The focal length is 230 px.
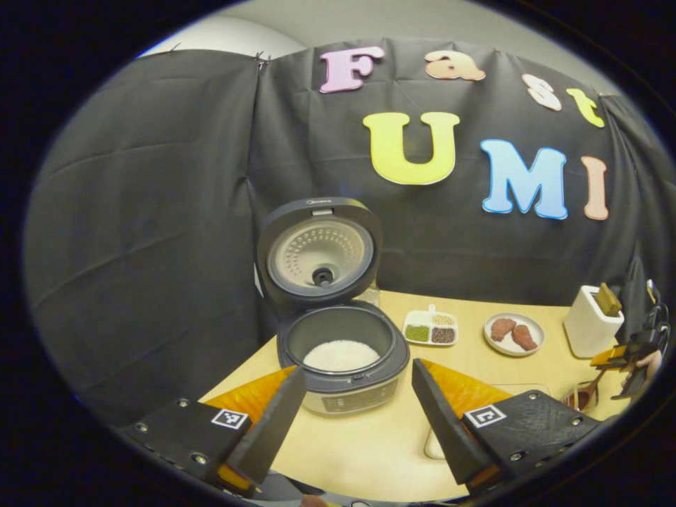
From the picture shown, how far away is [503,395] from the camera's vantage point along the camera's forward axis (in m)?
0.065

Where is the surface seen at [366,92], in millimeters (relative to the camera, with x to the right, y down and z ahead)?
(93, -746, 689)

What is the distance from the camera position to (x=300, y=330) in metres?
0.462

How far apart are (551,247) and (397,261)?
2.190ft

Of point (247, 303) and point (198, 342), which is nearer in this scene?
point (198, 342)

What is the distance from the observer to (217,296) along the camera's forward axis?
0.844 m

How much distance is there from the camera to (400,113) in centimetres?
67.7

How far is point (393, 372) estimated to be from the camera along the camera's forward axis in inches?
12.02

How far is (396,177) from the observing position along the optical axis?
0.757 metres

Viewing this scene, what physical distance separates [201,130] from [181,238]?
0.502 meters

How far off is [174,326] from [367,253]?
0.804 m

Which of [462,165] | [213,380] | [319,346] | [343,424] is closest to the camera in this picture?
[343,424]

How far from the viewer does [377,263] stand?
0.476m

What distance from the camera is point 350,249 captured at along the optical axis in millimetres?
454

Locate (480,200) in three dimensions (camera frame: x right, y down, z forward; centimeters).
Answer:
(50.6, -22.5, 67.3)

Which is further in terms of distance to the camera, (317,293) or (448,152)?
(448,152)

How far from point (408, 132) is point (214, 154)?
773 mm

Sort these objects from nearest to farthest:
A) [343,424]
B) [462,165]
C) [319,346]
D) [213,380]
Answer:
[343,424]
[319,346]
[462,165]
[213,380]

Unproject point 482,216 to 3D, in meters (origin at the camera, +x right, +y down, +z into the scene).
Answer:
(0.518, -0.159, 0.685)

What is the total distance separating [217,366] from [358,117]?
1344mm

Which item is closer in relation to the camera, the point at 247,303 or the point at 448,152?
the point at 448,152

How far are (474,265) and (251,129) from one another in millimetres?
1197

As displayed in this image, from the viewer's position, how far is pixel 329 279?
477 millimetres
